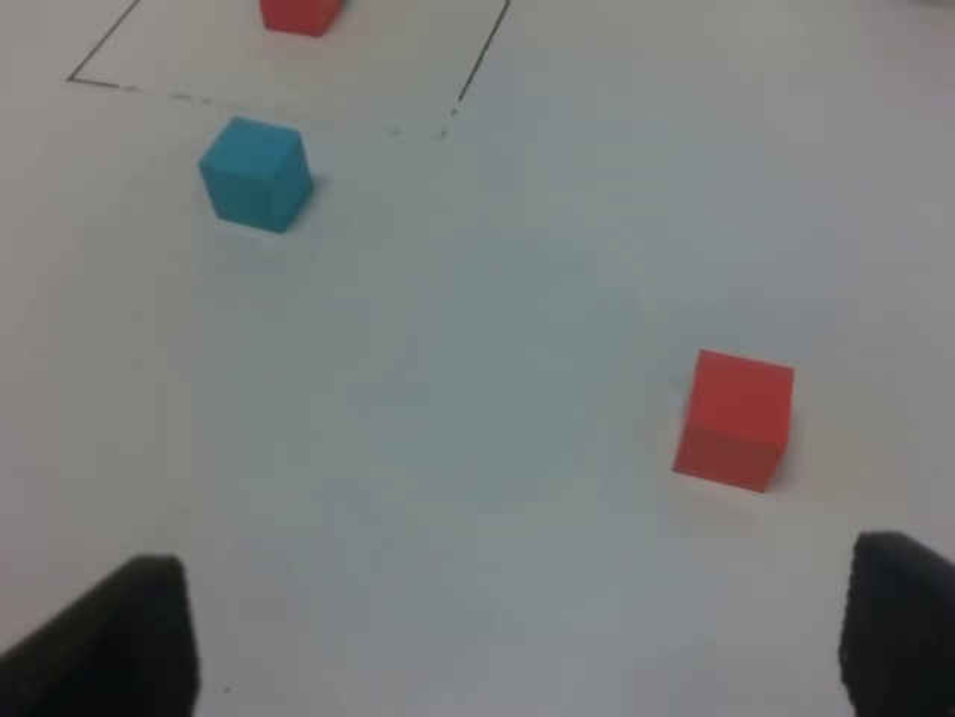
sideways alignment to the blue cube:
106 millimeters left
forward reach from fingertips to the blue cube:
372 millimeters
